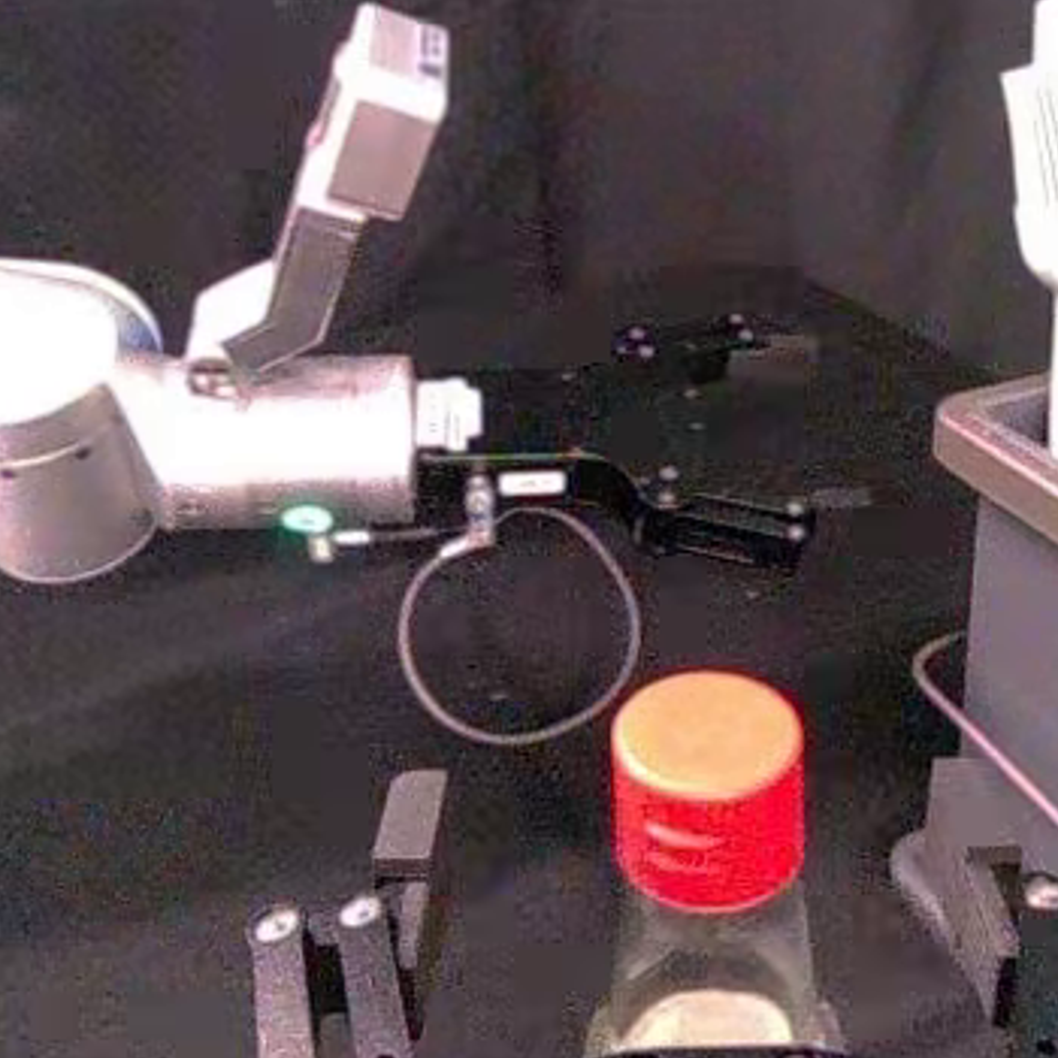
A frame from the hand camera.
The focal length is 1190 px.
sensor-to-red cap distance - 0.179 metres
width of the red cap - 0.028 metres
